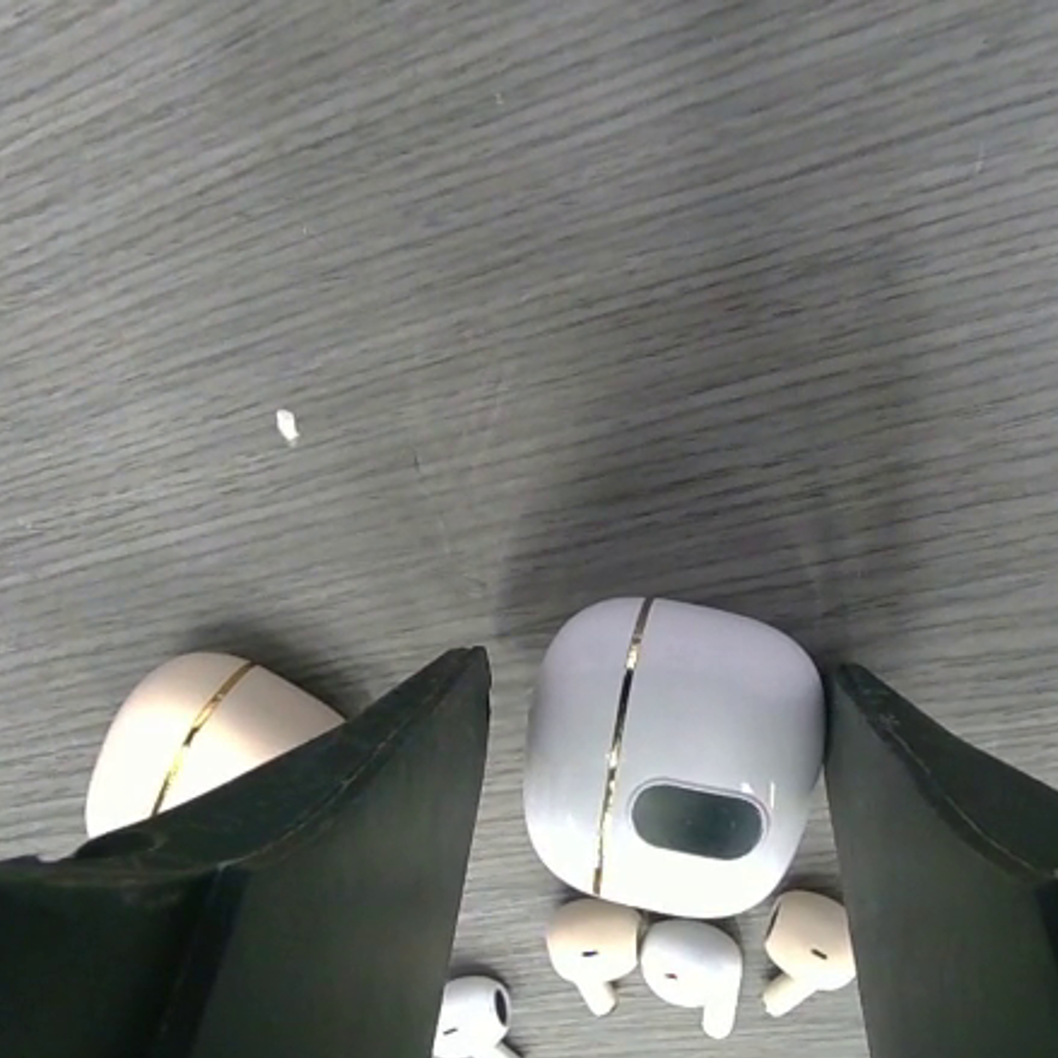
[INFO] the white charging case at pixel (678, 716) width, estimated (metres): 0.043
